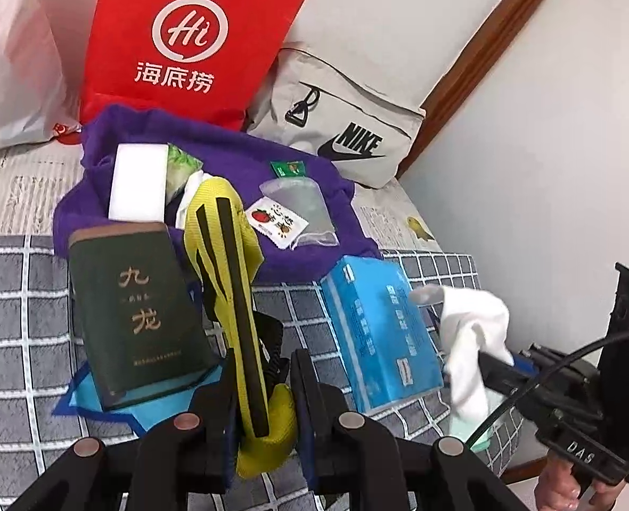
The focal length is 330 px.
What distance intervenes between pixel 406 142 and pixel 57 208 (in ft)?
1.870

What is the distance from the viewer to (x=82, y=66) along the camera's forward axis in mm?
286

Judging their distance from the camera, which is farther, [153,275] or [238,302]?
[153,275]

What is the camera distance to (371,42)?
21.23 inches

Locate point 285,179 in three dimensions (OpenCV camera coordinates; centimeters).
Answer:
(-3.7, -10.3, 43.2)

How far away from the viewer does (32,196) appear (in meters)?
0.234

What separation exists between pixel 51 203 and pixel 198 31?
0.806 feet

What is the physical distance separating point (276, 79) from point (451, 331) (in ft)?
1.347

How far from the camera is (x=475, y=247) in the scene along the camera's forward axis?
0.713m

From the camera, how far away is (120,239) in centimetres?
20.0

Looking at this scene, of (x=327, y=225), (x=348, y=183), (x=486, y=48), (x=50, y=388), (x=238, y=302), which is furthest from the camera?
(x=486, y=48)

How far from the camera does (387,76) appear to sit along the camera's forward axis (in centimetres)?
62.8

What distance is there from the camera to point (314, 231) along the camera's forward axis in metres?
0.407

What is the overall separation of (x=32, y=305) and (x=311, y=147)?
42.1 cm

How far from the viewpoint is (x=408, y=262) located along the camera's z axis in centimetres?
49.3

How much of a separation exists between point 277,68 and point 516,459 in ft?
2.980

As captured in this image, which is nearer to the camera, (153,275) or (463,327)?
(463,327)

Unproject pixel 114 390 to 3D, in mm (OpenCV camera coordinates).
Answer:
(-109, 75, 146)

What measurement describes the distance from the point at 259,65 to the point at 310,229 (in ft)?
0.719

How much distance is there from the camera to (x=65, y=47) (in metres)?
0.285

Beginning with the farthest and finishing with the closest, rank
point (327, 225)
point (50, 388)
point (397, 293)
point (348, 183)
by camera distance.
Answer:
point (348, 183) → point (327, 225) → point (397, 293) → point (50, 388)

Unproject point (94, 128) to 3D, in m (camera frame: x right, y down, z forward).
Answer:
(-0.244, -0.153, 0.292)
